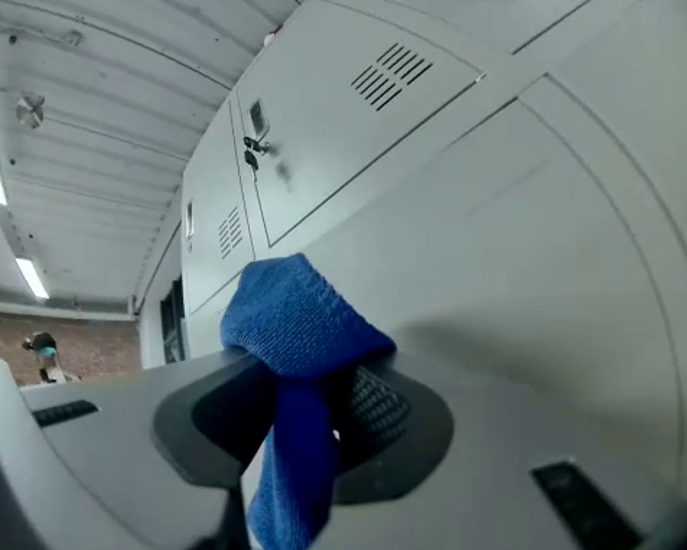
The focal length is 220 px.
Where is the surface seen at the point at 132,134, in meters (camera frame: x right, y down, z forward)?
(-1.559, -1.012, 0.941)

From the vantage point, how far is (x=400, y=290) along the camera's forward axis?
155 mm

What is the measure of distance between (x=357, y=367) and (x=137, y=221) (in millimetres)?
2811

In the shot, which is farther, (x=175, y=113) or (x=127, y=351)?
(x=127, y=351)

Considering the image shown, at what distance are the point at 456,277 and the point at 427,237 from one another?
0.106ft

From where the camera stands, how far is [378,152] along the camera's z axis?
0.165 m

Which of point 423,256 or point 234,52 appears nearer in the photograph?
point 423,256

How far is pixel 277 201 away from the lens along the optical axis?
0.767 ft

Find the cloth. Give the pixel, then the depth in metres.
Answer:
(295, 380), 0.088 metres

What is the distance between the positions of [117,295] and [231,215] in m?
4.619

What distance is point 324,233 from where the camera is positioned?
0.195m

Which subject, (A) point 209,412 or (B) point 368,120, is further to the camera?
(B) point 368,120

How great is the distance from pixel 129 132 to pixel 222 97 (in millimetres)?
795

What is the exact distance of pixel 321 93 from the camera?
0.202 metres

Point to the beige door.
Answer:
[559, 266]

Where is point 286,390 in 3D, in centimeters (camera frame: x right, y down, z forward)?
(-2.3, 5.0, 8.8)

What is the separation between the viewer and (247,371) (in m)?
0.077

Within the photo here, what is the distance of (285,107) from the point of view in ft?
0.782

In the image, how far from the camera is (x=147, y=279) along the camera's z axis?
2459 mm
